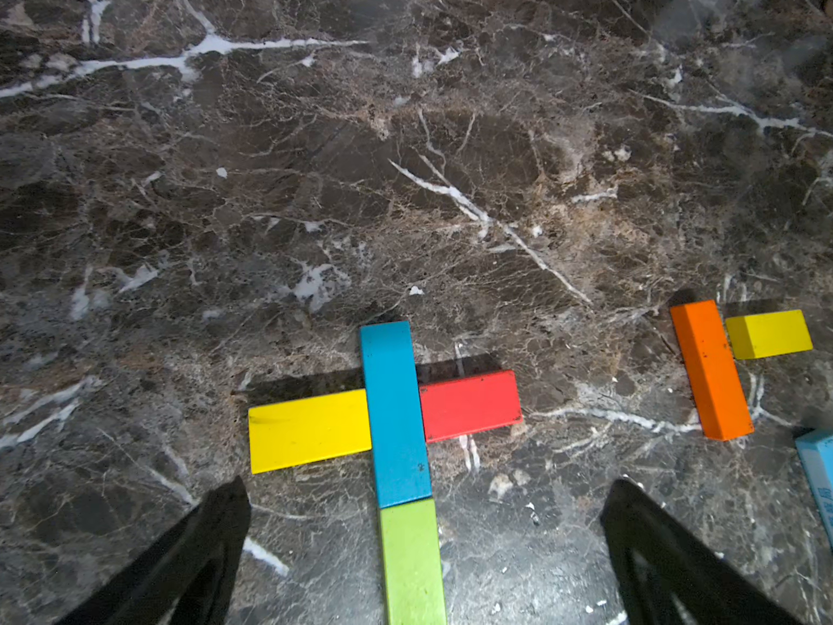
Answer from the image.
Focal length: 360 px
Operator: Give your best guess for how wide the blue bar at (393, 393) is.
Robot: 0.028 m
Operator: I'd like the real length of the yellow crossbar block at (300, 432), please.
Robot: 0.059 m or so.
